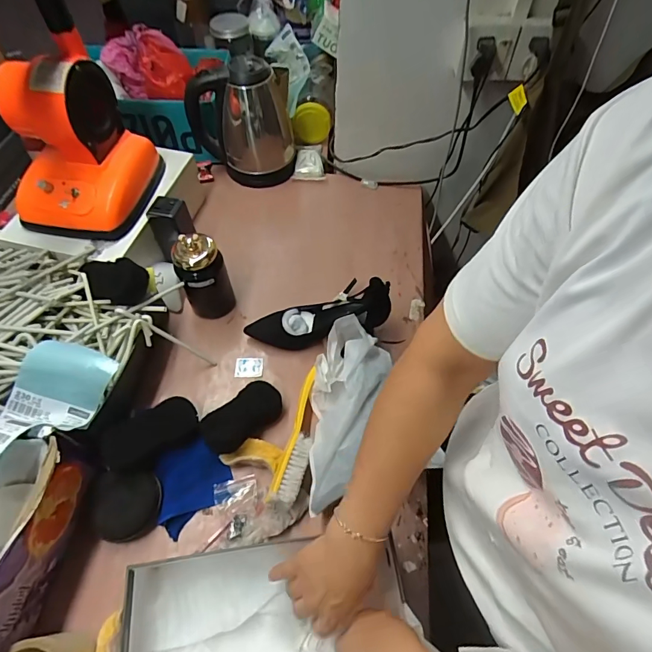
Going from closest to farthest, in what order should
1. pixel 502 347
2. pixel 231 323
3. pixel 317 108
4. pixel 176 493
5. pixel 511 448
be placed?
1. pixel 511 448
2. pixel 502 347
3. pixel 176 493
4. pixel 231 323
5. pixel 317 108

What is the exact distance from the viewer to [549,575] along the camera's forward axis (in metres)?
0.262

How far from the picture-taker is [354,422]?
22.64 inches

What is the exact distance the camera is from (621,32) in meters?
0.674

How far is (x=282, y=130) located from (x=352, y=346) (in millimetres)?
604

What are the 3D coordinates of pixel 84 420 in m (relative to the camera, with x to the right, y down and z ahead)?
(-0.322, 0.126, 0.560)

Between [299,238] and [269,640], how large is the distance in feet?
2.202

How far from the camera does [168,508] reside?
57.1 centimetres

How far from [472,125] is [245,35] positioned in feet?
2.072

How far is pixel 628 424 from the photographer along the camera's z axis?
21.3 cm

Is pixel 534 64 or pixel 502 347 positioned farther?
pixel 534 64

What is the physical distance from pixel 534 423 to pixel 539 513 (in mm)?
72

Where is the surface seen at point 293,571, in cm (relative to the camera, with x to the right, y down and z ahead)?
(-3.6, 27.1, 46.4)

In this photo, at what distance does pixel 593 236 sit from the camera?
0.233m

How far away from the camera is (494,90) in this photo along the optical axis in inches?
29.99

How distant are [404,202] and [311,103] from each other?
0.313 m

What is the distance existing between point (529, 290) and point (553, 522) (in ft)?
0.500

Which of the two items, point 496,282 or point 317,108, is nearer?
point 496,282

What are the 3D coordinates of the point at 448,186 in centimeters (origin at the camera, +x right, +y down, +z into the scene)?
(27.5, -31.3, 94.4)

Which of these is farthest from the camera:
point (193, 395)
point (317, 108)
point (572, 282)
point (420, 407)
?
point (317, 108)

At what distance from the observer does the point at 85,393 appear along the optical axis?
21.79 inches

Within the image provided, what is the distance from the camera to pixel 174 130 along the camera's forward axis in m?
0.904

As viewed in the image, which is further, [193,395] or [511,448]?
[193,395]
